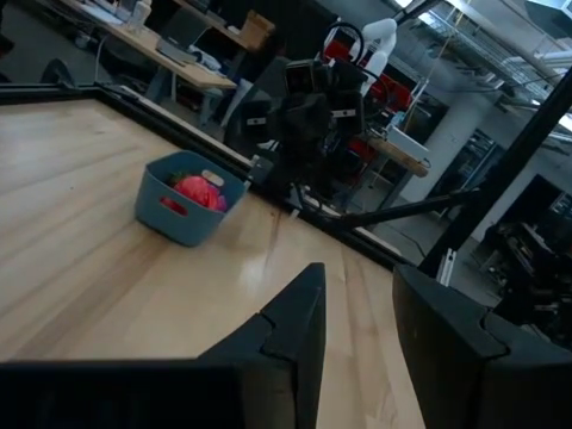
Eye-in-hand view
What is the true 3D distance from the point at (75, 129) to the tub at (185, 201) in centimetres?
About 25.8 centimetres.
farther from camera: the point at (389, 47) than the tub at (185, 201)? Return a boolean.
True
Between the point at (1, 135) and the point at (489, 39), which is nearer the lens?
That would be the point at (1, 135).
